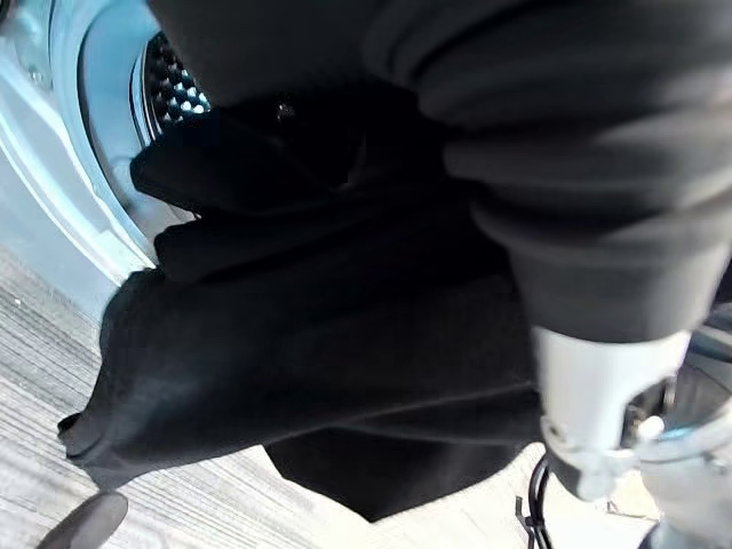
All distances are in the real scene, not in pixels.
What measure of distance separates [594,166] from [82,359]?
0.635m

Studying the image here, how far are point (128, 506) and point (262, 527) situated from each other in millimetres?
261

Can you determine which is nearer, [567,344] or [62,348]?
[567,344]

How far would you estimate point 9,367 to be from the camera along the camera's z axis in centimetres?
43.5

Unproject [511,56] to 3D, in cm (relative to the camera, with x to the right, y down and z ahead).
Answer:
(2.2, -3.9, 5.9)

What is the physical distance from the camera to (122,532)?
51.0 centimetres

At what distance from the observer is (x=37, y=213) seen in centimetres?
34.5

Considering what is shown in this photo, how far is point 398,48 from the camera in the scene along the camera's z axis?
68mm

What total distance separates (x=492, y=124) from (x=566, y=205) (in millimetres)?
21

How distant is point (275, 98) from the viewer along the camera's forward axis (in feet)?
0.383

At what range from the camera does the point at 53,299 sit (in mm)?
476

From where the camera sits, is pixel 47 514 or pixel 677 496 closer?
pixel 677 496

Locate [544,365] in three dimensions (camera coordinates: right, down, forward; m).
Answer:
(0.046, 0.019, 0.098)

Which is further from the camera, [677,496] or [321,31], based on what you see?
[677,496]

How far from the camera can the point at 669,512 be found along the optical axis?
0.531 ft

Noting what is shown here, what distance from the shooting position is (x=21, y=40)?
0.761ft

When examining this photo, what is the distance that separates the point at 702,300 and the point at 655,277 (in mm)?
16

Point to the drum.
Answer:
(173, 93)
